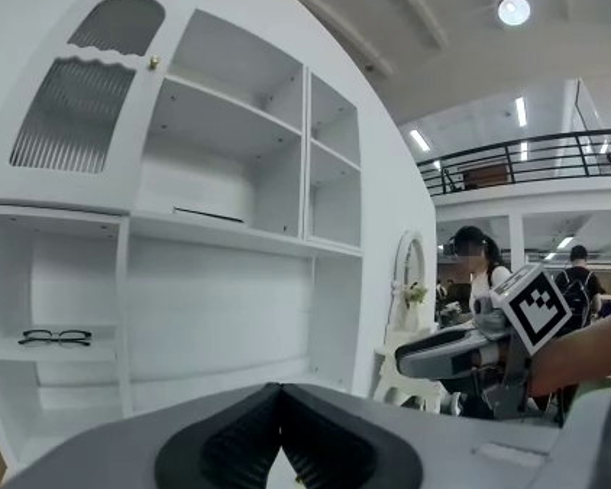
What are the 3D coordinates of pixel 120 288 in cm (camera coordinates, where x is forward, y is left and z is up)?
(29.1, 31.4, -6.7)

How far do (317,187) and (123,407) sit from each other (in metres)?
0.984

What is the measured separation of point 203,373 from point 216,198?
0.580 m

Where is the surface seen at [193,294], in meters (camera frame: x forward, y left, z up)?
(0.597, 0.340, -0.147)

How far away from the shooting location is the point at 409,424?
60 mm

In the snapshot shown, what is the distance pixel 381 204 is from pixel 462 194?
10.826ft

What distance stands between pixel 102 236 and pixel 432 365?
67.6 cm

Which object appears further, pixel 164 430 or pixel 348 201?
pixel 348 201

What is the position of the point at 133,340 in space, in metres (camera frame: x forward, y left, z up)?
(0.458, 0.474, -0.258)

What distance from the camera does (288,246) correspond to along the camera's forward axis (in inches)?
24.84

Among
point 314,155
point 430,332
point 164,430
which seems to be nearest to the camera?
point 164,430

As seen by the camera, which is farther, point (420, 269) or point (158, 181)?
point (420, 269)

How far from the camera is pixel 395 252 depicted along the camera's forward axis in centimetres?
153.8

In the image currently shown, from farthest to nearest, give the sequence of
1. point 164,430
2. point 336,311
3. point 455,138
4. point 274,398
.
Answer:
point 455,138
point 336,311
point 274,398
point 164,430

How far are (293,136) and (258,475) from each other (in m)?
0.705

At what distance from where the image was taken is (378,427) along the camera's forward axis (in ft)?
0.195

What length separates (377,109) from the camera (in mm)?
1605

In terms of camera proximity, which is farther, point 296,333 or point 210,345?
point 296,333

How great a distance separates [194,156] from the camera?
2.093 feet

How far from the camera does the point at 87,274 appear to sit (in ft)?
1.298

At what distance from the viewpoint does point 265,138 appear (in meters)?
0.635

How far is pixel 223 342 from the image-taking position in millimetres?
642

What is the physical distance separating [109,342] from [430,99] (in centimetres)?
562.1
